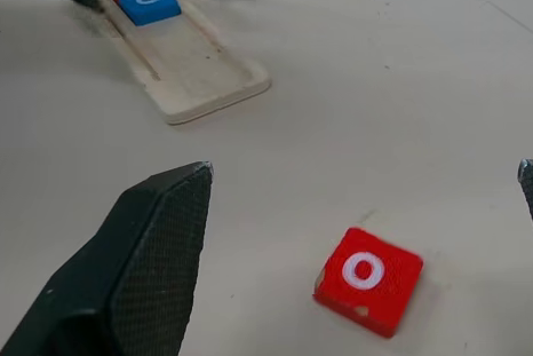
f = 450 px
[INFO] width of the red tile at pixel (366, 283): 1.2 inches
